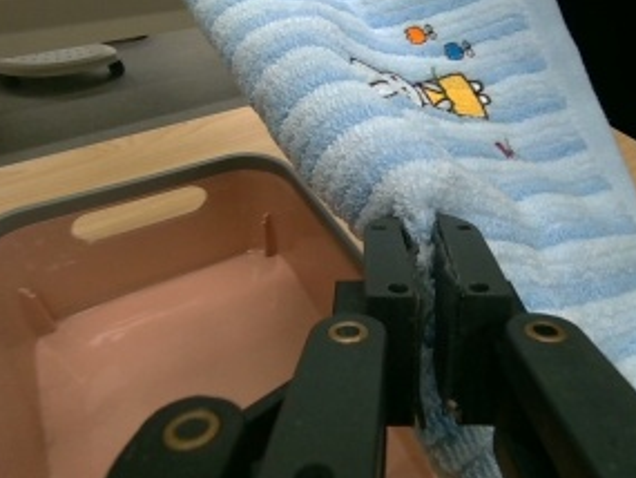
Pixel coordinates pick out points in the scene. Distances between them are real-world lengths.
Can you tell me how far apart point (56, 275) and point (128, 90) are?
1595 millimetres

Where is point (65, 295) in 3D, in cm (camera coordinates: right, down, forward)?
(-16.5, 3.7, 33.8)

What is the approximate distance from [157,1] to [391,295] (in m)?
1.472

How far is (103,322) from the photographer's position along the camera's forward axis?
346mm

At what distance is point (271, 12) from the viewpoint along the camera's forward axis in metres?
0.155

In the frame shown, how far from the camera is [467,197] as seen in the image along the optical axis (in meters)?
0.120

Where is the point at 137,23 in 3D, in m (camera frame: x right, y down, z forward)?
(-0.481, -0.580, 1.337)

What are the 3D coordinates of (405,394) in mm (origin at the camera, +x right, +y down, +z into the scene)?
(15, 26, 80)

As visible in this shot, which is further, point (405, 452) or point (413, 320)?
point (405, 452)

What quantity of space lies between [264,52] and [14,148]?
1614mm

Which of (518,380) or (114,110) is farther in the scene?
(114,110)

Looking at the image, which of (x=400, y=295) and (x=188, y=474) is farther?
(x=400, y=295)

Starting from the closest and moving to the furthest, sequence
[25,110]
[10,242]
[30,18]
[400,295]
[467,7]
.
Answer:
[400,295] → [467,7] → [10,242] → [30,18] → [25,110]

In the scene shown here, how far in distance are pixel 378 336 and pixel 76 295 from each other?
324 mm

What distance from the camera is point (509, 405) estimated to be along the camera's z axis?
0.237 ft

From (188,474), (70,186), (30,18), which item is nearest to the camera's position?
(188,474)

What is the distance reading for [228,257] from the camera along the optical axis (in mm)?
386

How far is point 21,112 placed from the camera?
163.2 centimetres

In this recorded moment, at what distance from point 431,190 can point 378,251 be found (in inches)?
1.08

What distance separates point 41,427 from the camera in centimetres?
29.1

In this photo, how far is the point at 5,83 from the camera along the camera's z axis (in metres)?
1.763

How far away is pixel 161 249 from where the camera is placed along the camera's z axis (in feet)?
1.168

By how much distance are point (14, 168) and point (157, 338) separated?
25.8 centimetres
